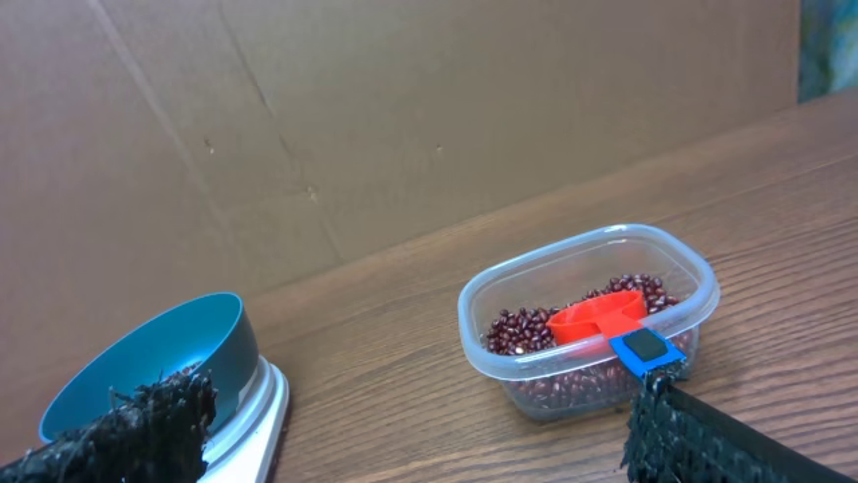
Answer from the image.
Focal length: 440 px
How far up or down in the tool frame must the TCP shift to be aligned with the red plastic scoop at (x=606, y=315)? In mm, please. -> down by 82 mm
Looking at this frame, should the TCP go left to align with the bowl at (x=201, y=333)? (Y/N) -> Y
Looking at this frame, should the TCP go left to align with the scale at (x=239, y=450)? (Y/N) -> Y
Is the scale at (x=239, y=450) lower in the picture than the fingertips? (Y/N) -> Y
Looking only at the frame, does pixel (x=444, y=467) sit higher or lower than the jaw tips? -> lower
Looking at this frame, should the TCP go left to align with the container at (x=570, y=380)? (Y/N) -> N
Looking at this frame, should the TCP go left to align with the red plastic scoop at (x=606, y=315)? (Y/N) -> N
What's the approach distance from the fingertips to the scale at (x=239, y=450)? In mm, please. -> about 168 mm
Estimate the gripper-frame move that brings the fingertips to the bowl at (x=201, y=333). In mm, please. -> left by 230 mm; down by 199 mm; forward by 288 mm
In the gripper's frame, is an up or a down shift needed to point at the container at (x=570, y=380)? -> down
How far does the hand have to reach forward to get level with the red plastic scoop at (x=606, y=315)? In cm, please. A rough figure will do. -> about 15 cm
